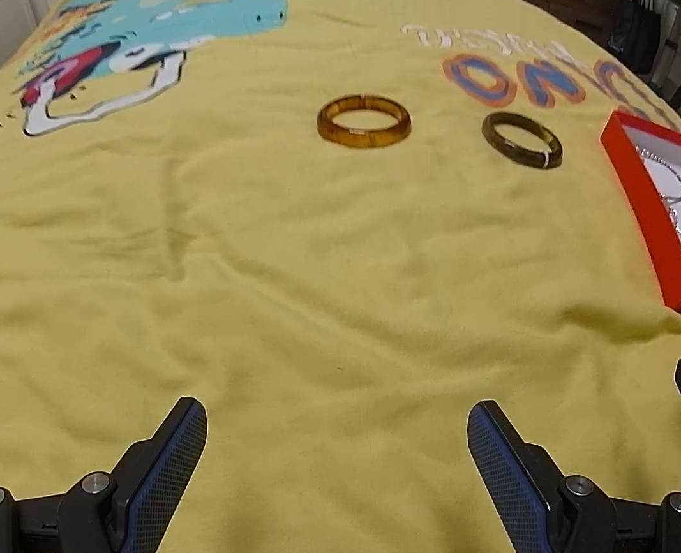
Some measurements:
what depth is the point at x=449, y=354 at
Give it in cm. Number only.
19.3
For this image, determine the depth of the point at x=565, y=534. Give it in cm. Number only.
5.8
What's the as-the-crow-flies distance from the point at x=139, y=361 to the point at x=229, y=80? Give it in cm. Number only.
30.0
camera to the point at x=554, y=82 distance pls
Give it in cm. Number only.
37.5
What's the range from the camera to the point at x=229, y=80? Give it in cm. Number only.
36.0
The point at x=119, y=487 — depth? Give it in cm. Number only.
6.6
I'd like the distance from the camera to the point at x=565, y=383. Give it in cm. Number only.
17.9
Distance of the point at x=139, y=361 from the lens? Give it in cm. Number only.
19.5
